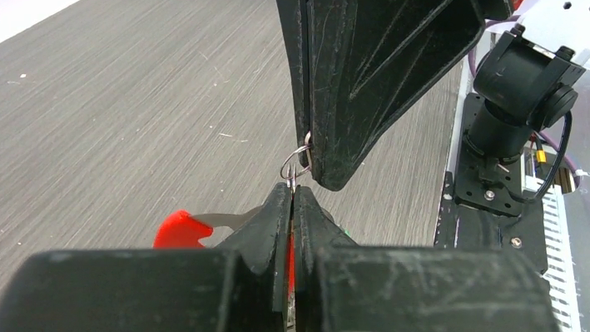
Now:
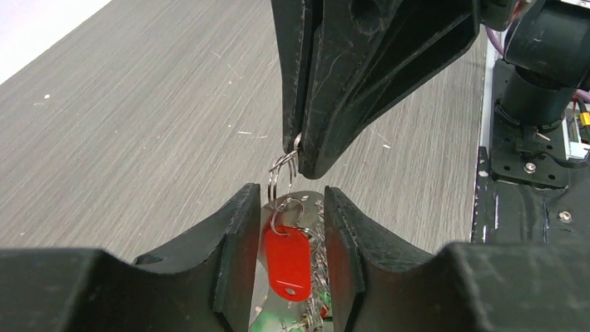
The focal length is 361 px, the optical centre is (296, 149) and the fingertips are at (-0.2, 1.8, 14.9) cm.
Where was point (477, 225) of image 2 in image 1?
[438, 243]
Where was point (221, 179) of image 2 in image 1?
[198, 177]
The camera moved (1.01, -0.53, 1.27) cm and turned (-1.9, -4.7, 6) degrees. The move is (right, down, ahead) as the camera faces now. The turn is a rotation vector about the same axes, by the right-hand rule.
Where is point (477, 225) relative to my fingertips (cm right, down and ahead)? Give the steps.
Same point in image 1: (438, 243)
Lens distortion: small
Corrected for the turn = (438, 243) rotated by (1.9, 4.7, -6) degrees = (481, 216)
Shift in y = 216 − 225 = -9 px, too small to triangulate
Depth ≈ 33.5 cm
Right of the camera = (x − centre x) × depth ÷ focal length = (477 − 296) × 33.5 ÷ 361 = 16.8 cm
Down from the camera = (y − centre y) × depth ÷ focal length = (225 − 149) × 33.5 ÷ 361 = 7.1 cm
From the fingertips = (right, down, depth) − fingertips = (16.8, 7.1, 33.5) − (-0.2, 1.8, 14.9) = (17.0, 5.3, 18.6) cm
Between the fingers? no
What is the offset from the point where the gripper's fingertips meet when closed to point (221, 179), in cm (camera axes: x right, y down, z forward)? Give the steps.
Same point in image 1: (198, 177)
Lens distortion: small
Corrected for the turn = (198, 177) rotated by (1.9, 4.7, -6) degrees = (232, 173)
Shift in x = 232 − 221 = 11 px
Pixels from centre = 232 − 296 = -64 px
Depth = (focal length × move right − pixels from centre × move ahead) ÷ shift = (361 × 1.01 − (-64) × 1.27) ÷ 11 = (364.61 − (-81.28)) ÷ 11 = 445.89 ÷ 11 = 40.5 cm
Right of the camera = (x − centre x) × depth ÷ focal length = (221 − 296) × 40.5 ÷ 361 = -8.4 cm
Down from the camera = (y − centre y) × depth ÷ focal length = (179 − 149) × 40.5 ÷ 361 = 3.4 cm
From the fingertips = (right, down, depth) − fingertips = (-8.4, 3.4, 40.5) − (-0.2, 1.8, 14.9) = (-8.2, 1.6, 25.6) cm
Between the fingers? no
